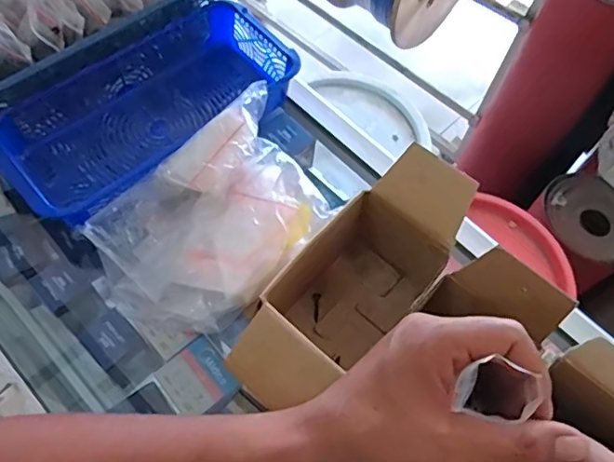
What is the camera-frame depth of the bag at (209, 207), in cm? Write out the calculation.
Edge pixels: (114, 307), (293, 158)
Actual span parallel to the image plane ≈ 18.8 cm
Span in the image = √((293 - 114)² + (307 - 158)²) = 233 px
Focal length ≈ 560 px
Depth = focal length · actual span / span in the image = 560 · 18.8 / 233 = 45.2 cm
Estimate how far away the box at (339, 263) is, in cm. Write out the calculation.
Edge pixels: (468, 175), (250, 395)
Actual span parallel to the image plane ≈ 22.8 cm
Span in the image = √((468 - 250)² + (395 - 175)²) = 310 px
Depth = focal length · actual span / span in the image = 560 · 22.8 / 310 = 41.2 cm
